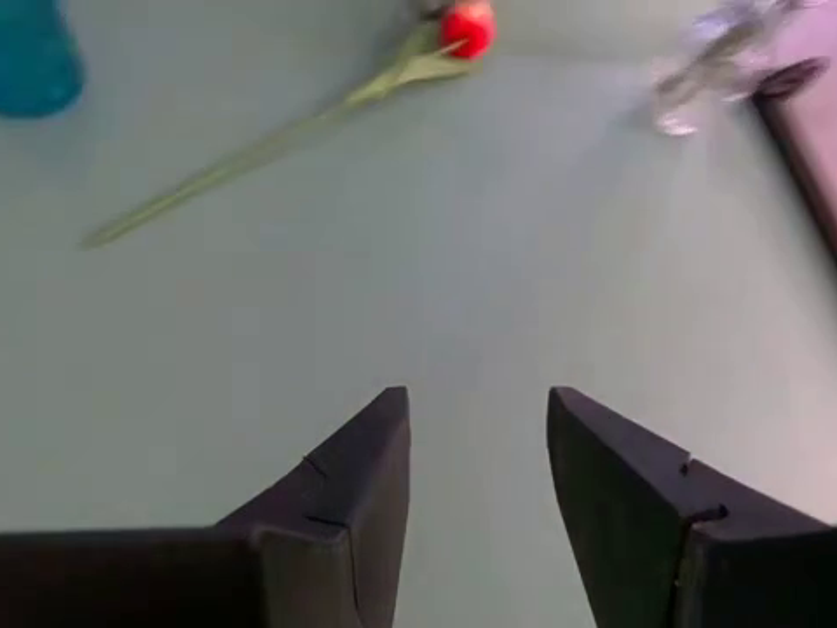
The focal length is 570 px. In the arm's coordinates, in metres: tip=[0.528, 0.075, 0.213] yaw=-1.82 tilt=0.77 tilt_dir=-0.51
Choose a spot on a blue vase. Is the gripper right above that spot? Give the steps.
Blue vase: at (2, 40)
Where the gripper would land: (360, 491)
Gap right in the image ≈ -0.197 m
Gap up in the image ≈ 0.205 m
Image right, in the arm's axes = (cos(yaw), sin(yaw)) = (cos(-1.82), sin(-1.82)) = (-0.247, -0.969)
Image up, in the arm's axes = (-sin(yaw), cos(yaw)) = (0.969, -0.247)
Move = gap right * image right + gap up * image up = -0.197 * (-0.247, -0.969) + 0.205 * (0.969, -0.247) = (0.247, 0.140) m
Goal = tip + move = (0.528, 0.075) + (0.247, 0.140) = (0.775, 0.215) m
Length of the move = sqrt(0.247^2 + 0.140^2) = 0.284 m
Lined up (within 0.02 m)? 0.284 >= 0.02, so no
